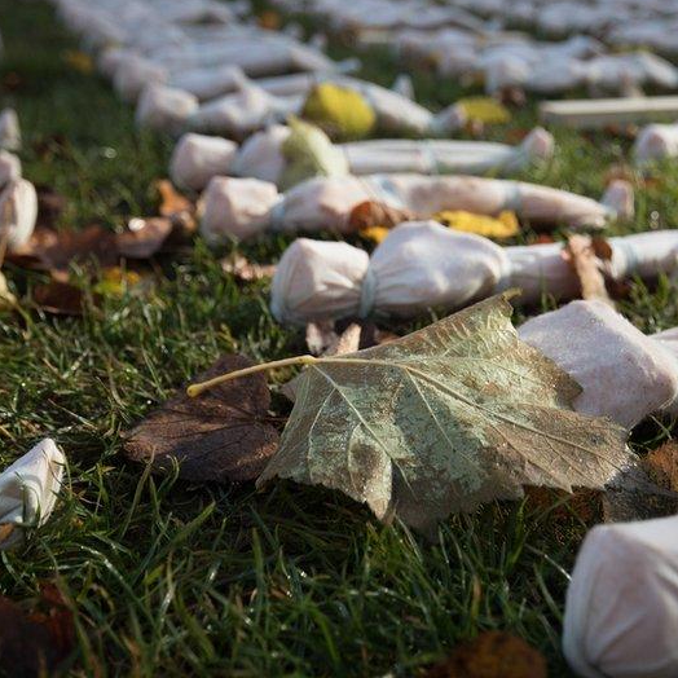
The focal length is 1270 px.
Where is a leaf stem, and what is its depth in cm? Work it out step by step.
Location: (250, 371)
Edges: (189, 390), (317, 357)
Span in the image = sqrt((317 - 189)^2 + (390 - 357)^2) = 132 px
Actual span: about 6.0 cm
Distance from the camera = focal length * actual span / span in the image = 1270 * 6.0 / 132 = 57.7 cm
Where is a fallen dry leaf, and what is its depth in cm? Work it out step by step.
Location: (212, 428)
Edges: (127, 454), (269, 410)
Span in the image = sqrt((269 - 127)^2 + (454 - 410)^2) = 149 px
Actual span: about 6.8 cm
Distance from the camera = focal length * actual span / span in the image = 1270 * 6.8 / 149 = 58.0 cm
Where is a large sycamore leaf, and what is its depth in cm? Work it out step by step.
Location: (444, 422)
Edges: (285, 427), (621, 427)
Span in the image = 621 - 285 = 336 px
Actual span: about 14.2 cm
Distance from the camera = focal length * actual span / span in the image = 1270 * 14.2 / 336 = 53.7 cm
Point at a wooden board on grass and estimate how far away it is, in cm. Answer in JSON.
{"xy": [642, 106], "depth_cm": 127.6}
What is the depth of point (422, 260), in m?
0.689
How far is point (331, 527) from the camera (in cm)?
55.0
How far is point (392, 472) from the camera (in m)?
0.527
